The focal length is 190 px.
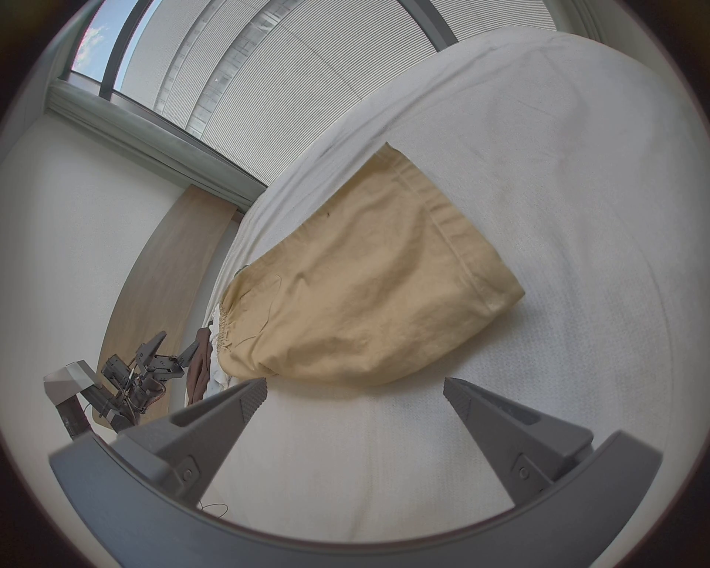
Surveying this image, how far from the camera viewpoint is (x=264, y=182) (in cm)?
117.3

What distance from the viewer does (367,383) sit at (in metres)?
0.140

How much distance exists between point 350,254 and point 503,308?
0.147 meters

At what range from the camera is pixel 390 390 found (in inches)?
5.32

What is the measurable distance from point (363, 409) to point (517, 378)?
117 mm

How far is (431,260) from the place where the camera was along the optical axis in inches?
5.59

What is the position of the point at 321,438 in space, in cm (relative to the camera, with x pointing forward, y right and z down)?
(15.8, -3.3, 15.3)

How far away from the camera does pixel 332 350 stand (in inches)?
6.03

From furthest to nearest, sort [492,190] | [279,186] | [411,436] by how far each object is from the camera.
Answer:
[279,186] → [492,190] → [411,436]

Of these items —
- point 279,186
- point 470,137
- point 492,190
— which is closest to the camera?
point 492,190

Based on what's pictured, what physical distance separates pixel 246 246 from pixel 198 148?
0.855 metres

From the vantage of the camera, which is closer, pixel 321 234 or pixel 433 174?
pixel 433 174

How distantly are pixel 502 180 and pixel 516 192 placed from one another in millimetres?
21

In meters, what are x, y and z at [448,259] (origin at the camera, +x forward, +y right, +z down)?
(0.128, 0.067, -0.018)

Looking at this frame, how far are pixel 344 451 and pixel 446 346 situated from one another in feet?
0.430

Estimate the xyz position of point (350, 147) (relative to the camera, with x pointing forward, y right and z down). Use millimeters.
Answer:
(403, -9, -331)

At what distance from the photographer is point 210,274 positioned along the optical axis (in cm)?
97.4

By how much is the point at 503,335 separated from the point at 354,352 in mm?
105

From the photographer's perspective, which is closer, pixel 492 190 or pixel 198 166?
pixel 492 190

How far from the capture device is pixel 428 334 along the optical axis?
0.395ft

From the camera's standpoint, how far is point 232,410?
2.28 inches

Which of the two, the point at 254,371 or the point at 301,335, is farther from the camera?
the point at 254,371

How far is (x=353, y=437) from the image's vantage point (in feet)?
0.453
